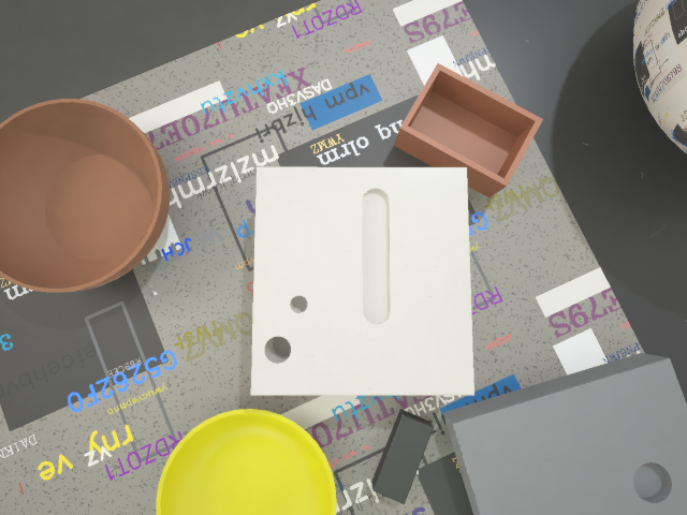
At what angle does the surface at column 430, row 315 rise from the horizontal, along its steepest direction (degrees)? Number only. 0
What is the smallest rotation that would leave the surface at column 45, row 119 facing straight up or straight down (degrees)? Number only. 78
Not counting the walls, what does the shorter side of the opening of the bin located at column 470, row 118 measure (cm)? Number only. 5
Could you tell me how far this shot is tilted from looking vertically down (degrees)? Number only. 6
